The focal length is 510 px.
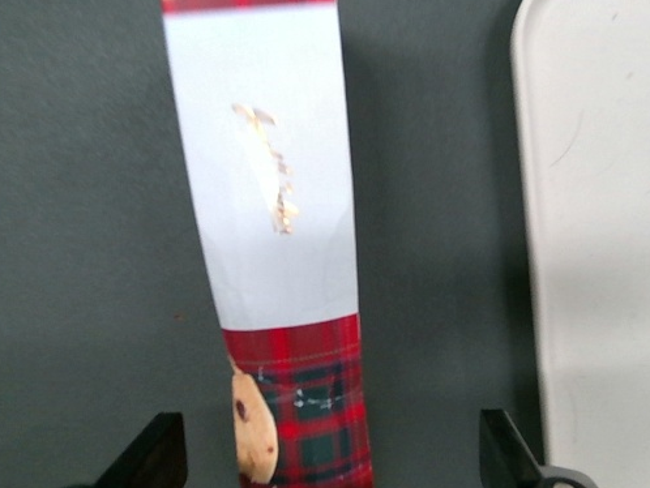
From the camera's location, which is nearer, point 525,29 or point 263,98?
point 263,98

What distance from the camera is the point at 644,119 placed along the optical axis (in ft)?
0.637

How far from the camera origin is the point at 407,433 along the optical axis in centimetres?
21.7

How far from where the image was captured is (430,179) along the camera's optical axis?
0.202m

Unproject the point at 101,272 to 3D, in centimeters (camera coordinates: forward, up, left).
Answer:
(21.0, -1.1, 8.9)

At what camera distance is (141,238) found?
8.18 inches

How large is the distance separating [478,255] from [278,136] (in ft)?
0.397

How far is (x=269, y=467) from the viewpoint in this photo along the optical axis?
4.84 inches

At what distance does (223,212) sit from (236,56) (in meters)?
0.034

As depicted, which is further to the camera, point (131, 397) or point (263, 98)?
point (131, 397)

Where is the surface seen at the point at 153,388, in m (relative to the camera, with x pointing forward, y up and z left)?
(0.216, -0.060, 0.071)

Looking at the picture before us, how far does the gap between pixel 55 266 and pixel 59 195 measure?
29mm

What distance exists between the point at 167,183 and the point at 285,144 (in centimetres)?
10.4

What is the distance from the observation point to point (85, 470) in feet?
0.729

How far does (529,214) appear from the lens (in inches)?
7.79

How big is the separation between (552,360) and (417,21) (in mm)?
150

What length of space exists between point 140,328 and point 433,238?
0.126 metres

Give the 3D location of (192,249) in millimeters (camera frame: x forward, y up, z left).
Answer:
(208, -2, 53)

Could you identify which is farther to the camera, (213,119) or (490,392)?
(490,392)

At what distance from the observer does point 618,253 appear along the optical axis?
20.2 centimetres

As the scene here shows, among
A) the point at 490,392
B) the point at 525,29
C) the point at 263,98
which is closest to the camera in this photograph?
the point at 263,98

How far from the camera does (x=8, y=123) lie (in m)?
0.203

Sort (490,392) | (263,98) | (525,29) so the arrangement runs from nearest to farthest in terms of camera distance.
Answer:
(263,98) < (525,29) < (490,392)
